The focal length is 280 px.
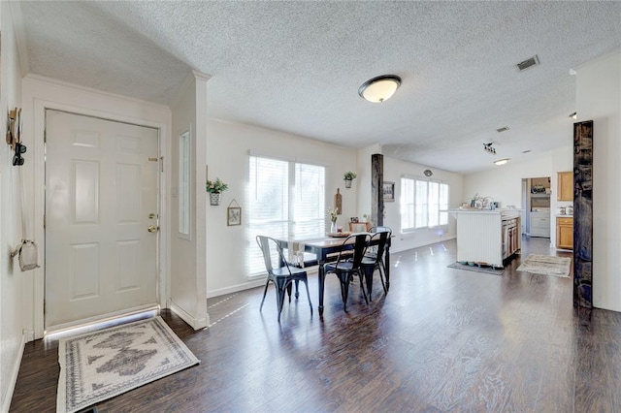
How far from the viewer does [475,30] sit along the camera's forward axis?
8.36ft

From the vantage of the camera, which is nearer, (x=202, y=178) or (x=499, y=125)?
(x=202, y=178)

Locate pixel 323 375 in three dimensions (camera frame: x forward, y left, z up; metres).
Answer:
(1.97, -0.09, -1.19)

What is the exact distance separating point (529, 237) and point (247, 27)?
1110cm

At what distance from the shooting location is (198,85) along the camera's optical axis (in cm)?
270

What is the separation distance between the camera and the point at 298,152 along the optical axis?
4.68m

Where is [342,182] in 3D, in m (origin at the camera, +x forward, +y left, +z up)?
(5.46, -0.61, 0.46)

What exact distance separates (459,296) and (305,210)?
2.56 m

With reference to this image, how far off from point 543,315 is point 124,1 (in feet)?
15.2

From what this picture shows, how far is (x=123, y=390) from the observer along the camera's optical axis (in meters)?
1.82

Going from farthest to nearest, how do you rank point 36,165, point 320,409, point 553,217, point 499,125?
point 553,217 → point 499,125 → point 36,165 → point 320,409

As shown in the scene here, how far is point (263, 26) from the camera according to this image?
7.22ft

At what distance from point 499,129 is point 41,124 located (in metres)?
6.85

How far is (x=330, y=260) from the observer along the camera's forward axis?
3.78m

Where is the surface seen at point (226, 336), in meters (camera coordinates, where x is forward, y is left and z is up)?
(2.55, 0.76, -1.19)

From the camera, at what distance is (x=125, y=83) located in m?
2.74

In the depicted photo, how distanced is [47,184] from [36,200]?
17 cm

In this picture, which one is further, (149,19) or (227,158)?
(227,158)

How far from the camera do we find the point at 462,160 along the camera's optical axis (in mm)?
8008

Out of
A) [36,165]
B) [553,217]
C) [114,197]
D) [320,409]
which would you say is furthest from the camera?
[553,217]

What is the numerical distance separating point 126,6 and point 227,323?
272cm

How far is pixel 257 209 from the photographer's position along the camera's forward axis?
410 cm

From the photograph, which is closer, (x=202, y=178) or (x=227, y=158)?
(x=202, y=178)
